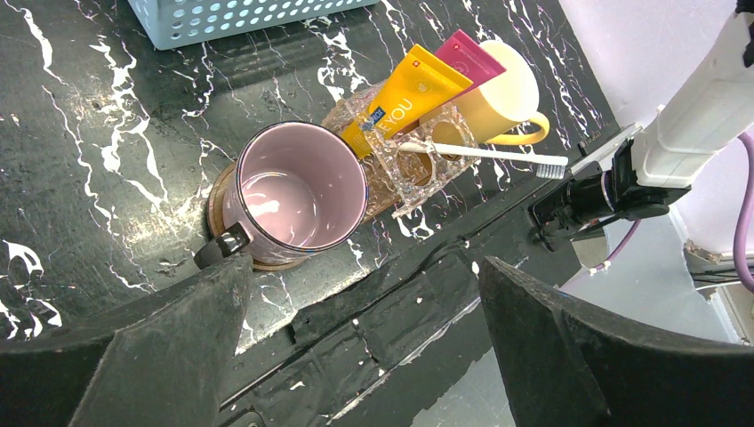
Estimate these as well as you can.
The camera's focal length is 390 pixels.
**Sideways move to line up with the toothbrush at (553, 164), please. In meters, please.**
right: 0.150m

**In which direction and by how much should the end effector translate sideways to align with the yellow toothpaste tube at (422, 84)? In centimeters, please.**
right: 3.7cm

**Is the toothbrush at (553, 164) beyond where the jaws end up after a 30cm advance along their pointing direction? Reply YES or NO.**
NO

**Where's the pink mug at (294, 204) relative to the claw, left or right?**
left

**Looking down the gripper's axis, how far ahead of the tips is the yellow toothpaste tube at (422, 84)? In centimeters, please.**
14.8cm

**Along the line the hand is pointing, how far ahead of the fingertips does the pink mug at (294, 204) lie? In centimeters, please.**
13.3cm

